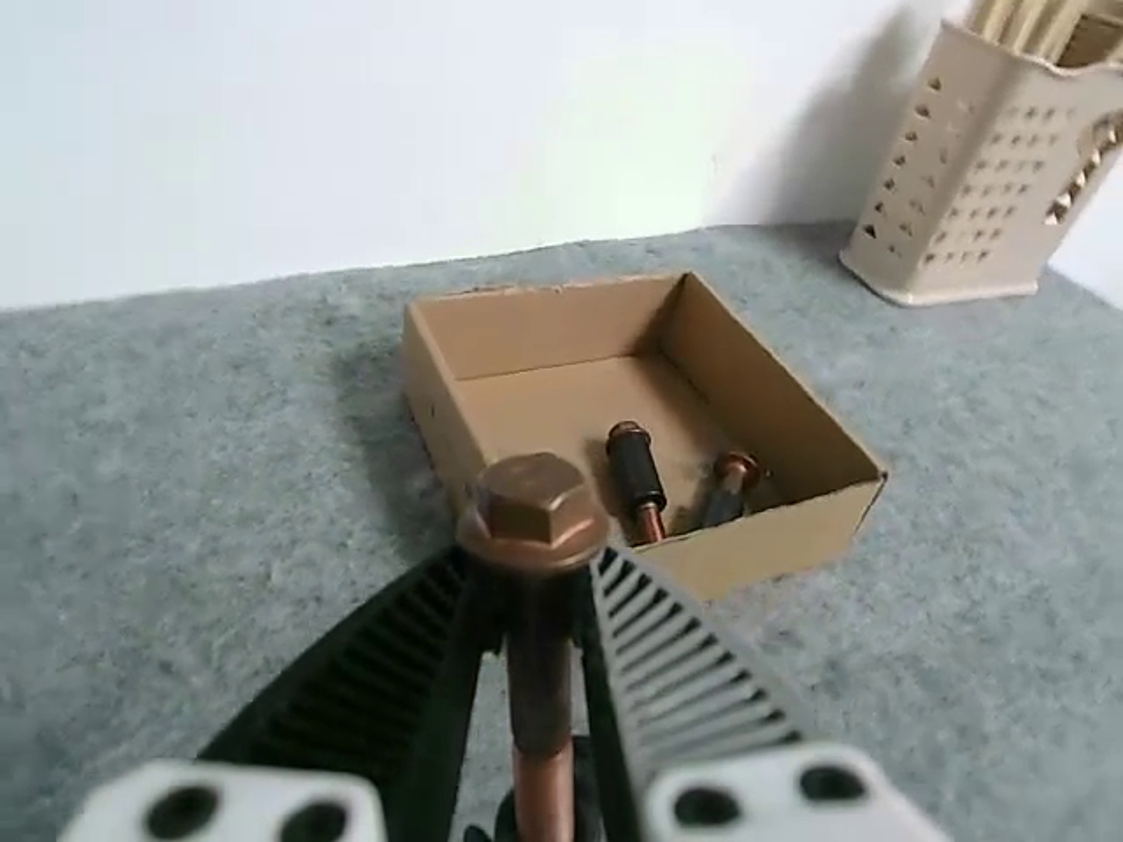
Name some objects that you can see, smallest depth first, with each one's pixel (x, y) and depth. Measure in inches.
brown cardboard box: [492, 374]; 15.5 in
beige plastic basket: [995, 151]; 17.6 in

